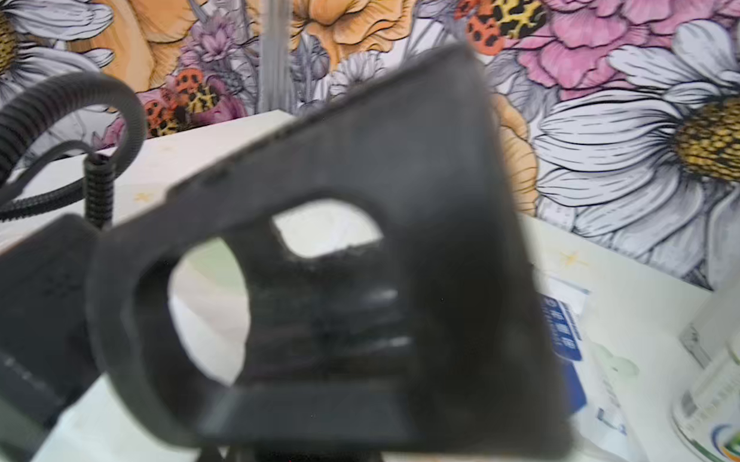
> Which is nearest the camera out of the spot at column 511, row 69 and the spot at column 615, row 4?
the spot at column 615, row 4
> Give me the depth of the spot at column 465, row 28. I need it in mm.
roughly 534mm
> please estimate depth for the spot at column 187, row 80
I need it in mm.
roughly 610mm
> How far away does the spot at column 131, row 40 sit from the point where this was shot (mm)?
roughly 518mm
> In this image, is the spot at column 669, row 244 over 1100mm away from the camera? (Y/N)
N
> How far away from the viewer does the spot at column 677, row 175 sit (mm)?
roughly 464mm
